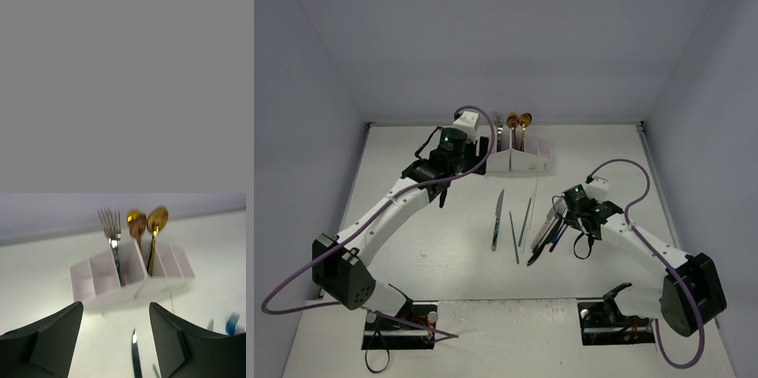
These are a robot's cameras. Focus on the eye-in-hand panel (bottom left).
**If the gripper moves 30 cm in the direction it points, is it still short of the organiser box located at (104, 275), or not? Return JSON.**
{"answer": false}

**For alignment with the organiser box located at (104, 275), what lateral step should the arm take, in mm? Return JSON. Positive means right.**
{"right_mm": -40}

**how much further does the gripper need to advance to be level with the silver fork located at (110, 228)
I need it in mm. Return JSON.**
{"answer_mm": 193}

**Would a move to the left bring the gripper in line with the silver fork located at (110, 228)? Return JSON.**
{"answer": true}

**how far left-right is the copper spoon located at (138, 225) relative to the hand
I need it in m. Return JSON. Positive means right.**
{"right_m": 0.036}

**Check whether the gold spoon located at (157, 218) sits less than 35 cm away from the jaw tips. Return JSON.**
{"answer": true}

